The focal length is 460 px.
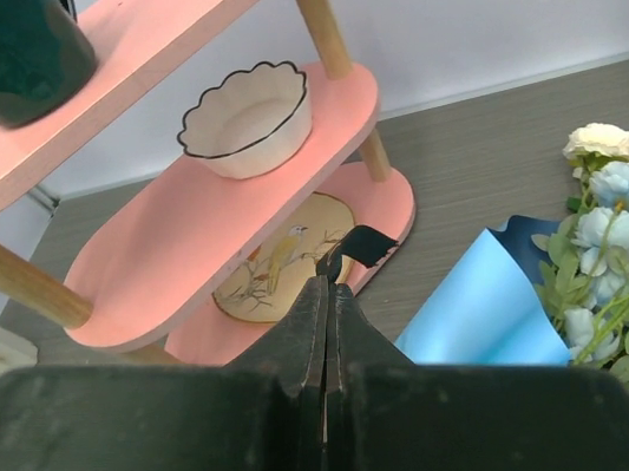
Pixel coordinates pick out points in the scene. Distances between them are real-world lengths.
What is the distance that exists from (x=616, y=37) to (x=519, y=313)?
0.518m

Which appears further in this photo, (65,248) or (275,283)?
(65,248)

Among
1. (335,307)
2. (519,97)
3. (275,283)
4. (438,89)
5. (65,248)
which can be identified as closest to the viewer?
(335,307)

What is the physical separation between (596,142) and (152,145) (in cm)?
72.3

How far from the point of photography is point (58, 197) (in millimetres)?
1006

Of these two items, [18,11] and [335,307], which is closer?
[335,307]

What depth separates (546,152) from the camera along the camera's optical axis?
576mm

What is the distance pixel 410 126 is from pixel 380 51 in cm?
11.9

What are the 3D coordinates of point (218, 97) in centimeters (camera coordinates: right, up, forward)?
(-10.2, 14.8, 50.0)

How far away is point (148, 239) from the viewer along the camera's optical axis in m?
0.455

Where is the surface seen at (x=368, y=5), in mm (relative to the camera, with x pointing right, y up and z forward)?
(75, 317, 634)

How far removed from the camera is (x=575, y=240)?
417mm

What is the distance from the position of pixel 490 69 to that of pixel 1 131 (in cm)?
63.4

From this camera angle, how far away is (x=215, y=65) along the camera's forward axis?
0.729 m

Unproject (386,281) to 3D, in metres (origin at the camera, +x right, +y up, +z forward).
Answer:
(0.087, -0.055, 0.552)

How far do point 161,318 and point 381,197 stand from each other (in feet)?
1.061

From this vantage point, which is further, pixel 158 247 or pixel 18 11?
pixel 158 247

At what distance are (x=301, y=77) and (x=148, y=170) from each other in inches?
22.44

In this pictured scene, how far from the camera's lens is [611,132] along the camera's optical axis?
0.484 meters

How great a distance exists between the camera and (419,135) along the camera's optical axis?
0.682 meters

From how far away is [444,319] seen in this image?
36.2 centimetres

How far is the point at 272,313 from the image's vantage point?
0.535m

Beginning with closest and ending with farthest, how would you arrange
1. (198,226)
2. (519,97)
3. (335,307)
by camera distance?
(335,307), (198,226), (519,97)
